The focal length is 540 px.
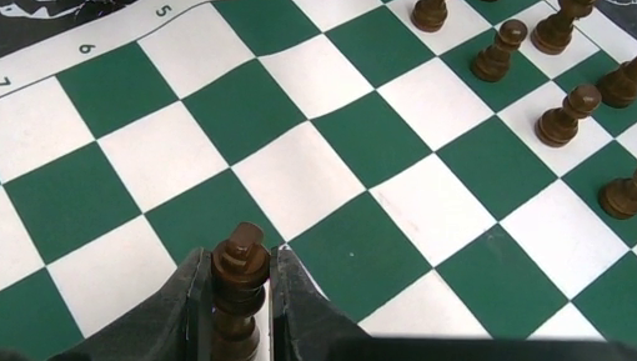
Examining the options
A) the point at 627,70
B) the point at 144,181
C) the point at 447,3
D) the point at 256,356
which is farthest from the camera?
the point at 447,3

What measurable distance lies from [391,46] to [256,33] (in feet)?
0.20

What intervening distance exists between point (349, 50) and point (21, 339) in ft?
0.56

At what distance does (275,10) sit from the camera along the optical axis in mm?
248

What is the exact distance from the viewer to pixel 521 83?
0.25 meters

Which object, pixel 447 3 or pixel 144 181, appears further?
pixel 447 3

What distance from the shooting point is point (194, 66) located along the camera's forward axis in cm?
22.4

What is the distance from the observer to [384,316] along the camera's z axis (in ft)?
0.61

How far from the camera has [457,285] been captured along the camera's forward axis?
0.20 m

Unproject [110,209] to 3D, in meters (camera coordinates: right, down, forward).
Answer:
(-0.074, 0.010, 0.188)

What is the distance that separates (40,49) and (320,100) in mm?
118

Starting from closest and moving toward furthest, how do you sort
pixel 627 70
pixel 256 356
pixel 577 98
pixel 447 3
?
pixel 256 356, pixel 577 98, pixel 627 70, pixel 447 3

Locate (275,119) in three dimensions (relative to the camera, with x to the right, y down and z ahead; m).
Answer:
(-0.018, -0.024, 0.218)

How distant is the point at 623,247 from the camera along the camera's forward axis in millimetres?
216

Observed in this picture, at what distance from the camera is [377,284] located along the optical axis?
19.1 cm

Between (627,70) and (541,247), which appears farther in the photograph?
(627,70)

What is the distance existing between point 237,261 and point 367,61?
0.14 metres

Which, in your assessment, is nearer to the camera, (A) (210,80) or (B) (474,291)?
(B) (474,291)

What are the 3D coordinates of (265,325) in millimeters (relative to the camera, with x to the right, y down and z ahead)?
(-18, 48, 177)

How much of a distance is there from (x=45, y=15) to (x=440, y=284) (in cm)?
19.8

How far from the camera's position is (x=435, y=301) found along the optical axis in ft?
0.63

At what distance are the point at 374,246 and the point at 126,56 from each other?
12.8cm

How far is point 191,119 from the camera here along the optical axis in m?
0.21
